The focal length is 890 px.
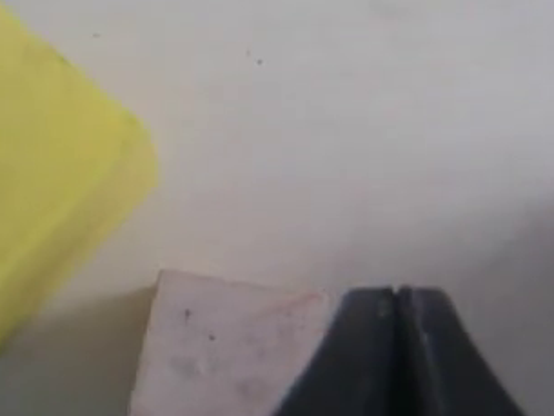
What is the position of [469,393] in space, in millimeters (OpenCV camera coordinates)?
(19, 18, 89)

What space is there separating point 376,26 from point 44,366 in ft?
0.43

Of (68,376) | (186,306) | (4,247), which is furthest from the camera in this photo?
(68,376)

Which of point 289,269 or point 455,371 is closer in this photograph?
point 455,371

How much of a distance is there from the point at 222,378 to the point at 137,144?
2.25 inches

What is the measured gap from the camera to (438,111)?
0.873ft

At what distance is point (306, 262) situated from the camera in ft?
0.84

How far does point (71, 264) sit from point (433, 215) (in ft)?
0.33

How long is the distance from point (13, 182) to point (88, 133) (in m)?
0.02

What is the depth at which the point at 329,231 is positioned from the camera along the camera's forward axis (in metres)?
0.26

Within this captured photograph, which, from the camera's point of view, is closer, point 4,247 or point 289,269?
point 4,247

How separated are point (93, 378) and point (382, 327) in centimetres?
15.7

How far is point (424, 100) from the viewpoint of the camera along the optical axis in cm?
26.6

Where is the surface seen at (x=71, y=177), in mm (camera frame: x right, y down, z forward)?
(-41, -7, 190)

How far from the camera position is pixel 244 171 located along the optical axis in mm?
258

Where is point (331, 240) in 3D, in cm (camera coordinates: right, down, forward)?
(1.6, 0.9, 25.7)

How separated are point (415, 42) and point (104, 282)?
11.3cm

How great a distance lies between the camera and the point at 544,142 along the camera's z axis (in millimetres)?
267

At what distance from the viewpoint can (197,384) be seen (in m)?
0.21

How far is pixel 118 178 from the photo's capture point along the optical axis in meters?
0.20

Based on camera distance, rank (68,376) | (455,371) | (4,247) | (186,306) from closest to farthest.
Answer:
(455,371), (4,247), (186,306), (68,376)

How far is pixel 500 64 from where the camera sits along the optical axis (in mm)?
270

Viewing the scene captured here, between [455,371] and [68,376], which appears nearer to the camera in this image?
[455,371]
